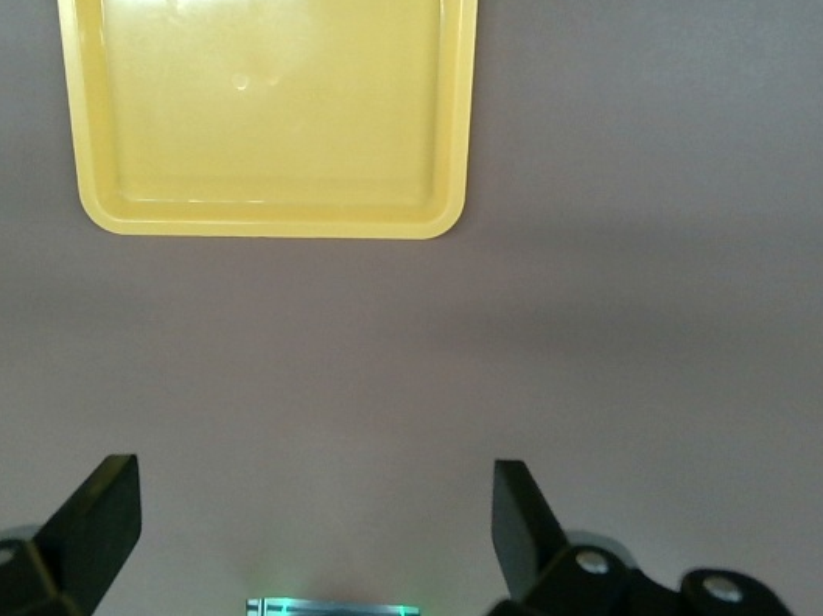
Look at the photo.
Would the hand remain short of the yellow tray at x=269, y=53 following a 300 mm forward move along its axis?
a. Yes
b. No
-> a
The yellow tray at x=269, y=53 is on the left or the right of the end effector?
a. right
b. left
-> b
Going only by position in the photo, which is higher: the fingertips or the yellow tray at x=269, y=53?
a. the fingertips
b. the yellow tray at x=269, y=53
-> b
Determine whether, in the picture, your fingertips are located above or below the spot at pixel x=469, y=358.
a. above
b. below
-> b
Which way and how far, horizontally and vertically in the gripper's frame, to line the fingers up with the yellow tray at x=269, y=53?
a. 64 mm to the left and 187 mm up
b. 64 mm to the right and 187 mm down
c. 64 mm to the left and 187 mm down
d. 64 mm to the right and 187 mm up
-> a
